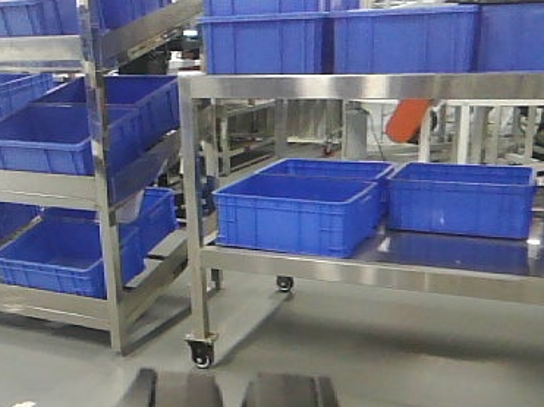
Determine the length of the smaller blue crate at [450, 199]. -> 0.36 metres
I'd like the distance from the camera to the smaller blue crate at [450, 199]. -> 1.96 metres
